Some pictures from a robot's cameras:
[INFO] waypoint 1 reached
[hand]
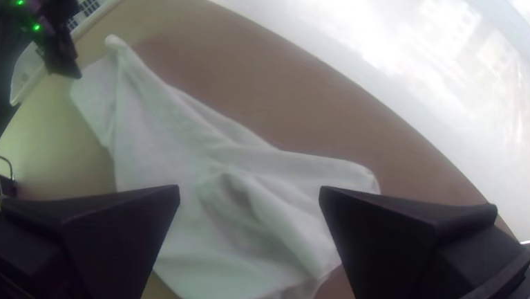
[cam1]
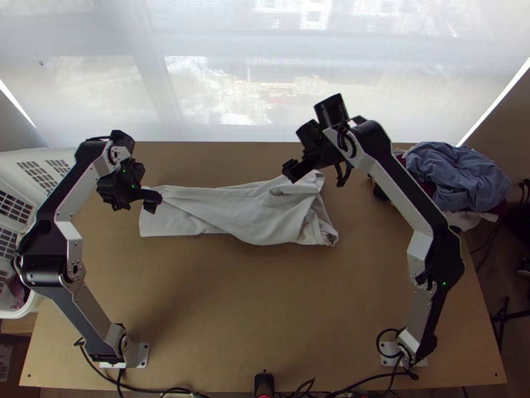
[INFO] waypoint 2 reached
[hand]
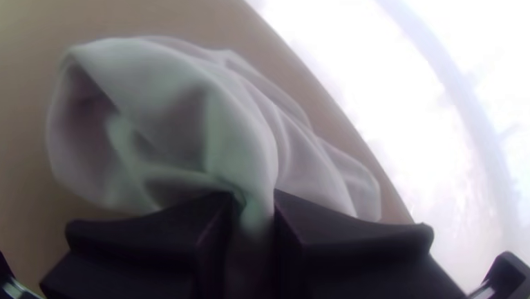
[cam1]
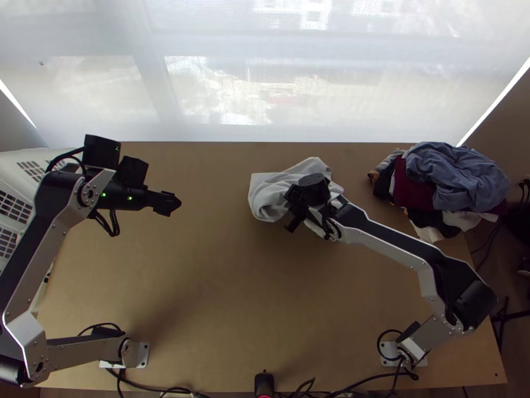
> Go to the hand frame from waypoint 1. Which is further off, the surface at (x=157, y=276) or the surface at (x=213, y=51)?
the surface at (x=213, y=51)
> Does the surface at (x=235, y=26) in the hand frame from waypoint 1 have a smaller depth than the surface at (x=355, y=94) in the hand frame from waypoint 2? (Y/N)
Y
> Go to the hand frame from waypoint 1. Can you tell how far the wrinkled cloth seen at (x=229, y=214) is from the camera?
27.3 cm
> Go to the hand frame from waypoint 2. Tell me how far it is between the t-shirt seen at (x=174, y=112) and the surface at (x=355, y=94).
53.1 cm
